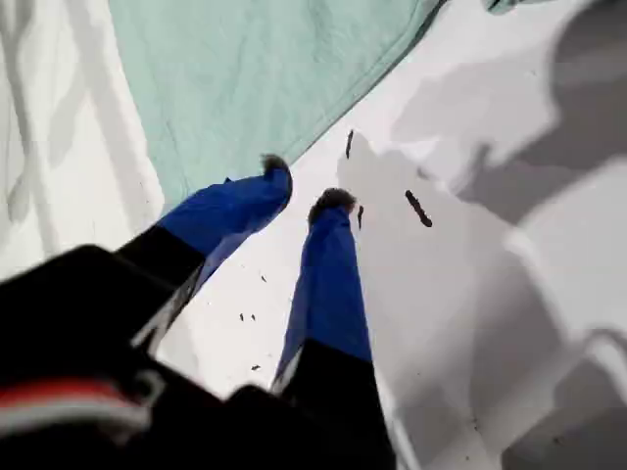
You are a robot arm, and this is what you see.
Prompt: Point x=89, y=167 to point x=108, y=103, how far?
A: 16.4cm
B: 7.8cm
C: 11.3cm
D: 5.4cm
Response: D

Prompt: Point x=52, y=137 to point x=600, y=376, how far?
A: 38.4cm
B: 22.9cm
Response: A

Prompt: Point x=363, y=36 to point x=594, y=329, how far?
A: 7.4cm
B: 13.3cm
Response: B

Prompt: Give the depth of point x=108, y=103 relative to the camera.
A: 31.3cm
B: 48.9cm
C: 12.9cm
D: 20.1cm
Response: A

